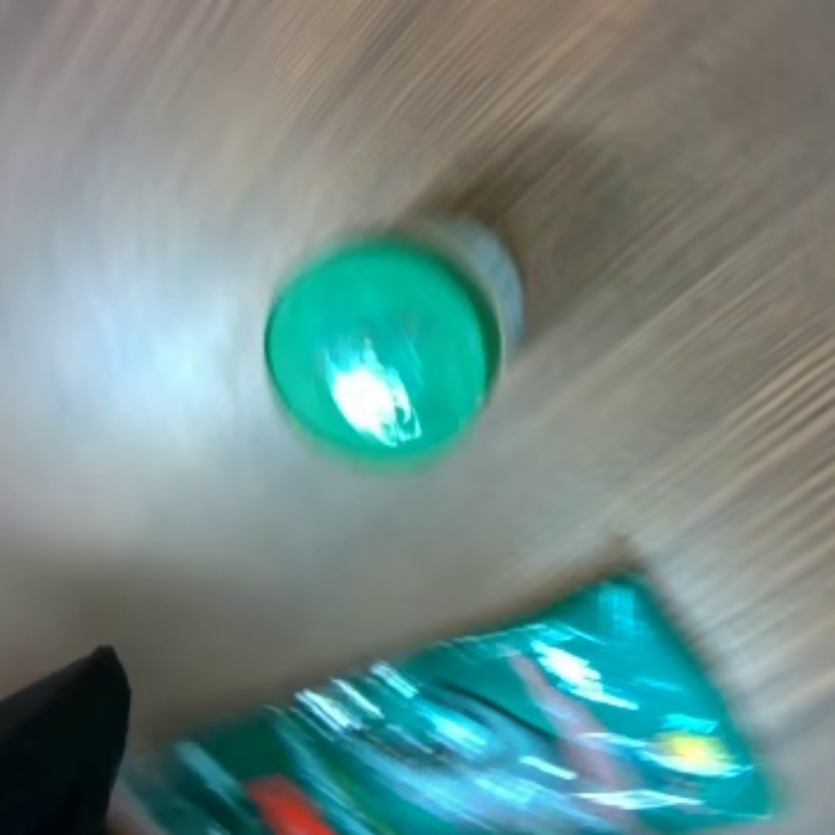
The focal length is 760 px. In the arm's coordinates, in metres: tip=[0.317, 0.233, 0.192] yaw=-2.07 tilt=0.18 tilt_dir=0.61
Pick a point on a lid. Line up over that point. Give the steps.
Lid: at (381, 335)
Going straight down, the gripper lands at: (579, 324)
Error right in the picture ≈ -0.050 m
Error up in the picture ≈ 0.015 m
Picture right, in the arm's axes = (cos(yaw), sin(yaw)) = (cos(-2.07), sin(-2.07)) = (-0.479, -0.878)
Picture up, in the arm's axes = (-sin(yaw), cos(yaw)) = (0.878, -0.479)
Move = error right × picture right + error up × picture up = -0.050 × (-0.479, -0.878) + 0.015 × (0.878, -0.479) = (0.037, 0.037) m
Target = tip + move = (0.317, 0.233) + (0.037, 0.037) = (0.354, 0.270) m
Distance to move = √(0.037² + 0.037²) = 0.052 m
Lined up before moving (within 0.02 m)? 0.052 ≥ 0.02, so no
